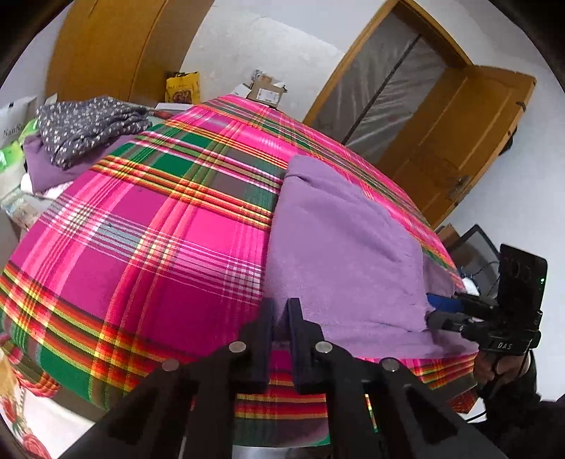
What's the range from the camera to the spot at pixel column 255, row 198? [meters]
about 0.212 m
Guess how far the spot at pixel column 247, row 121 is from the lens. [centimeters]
about 37.4 cm
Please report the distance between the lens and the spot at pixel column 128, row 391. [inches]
about 2.6 in
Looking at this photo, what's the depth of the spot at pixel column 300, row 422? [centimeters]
about 9.2 cm
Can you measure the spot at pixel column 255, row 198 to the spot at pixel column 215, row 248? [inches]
about 3.2 in
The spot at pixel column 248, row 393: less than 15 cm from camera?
yep
